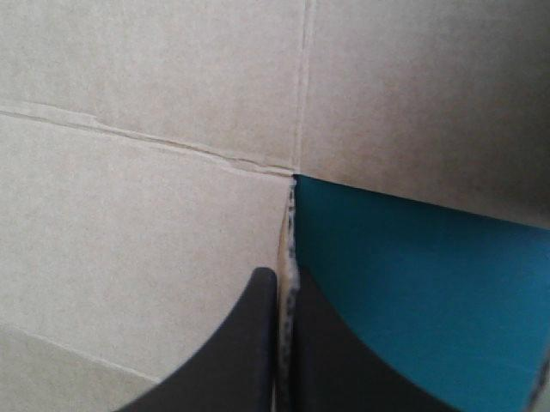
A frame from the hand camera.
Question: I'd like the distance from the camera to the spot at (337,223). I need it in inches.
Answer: Depth: 6.0 in.

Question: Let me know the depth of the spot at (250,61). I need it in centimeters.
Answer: That's 14.6 cm.

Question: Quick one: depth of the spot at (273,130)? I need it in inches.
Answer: I'd say 5.9 in.

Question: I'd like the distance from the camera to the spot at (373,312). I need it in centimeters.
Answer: Close to 15.7 cm.

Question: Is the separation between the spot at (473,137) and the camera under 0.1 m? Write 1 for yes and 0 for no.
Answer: 0

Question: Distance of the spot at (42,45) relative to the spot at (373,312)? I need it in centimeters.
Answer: Roughly 16.7 cm.

